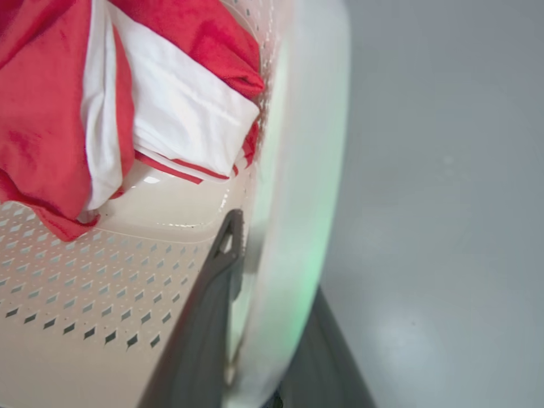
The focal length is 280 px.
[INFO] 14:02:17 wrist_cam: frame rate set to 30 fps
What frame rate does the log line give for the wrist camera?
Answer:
The log line gives a frame rate of 30 fps.
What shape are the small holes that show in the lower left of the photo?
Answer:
The small holes are diamond-shaped.
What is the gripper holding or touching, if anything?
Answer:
the rim of the white basket
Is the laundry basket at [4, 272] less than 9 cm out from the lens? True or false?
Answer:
false
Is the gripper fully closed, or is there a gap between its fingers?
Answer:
The gripper is partly open, with a gap between its fingers.
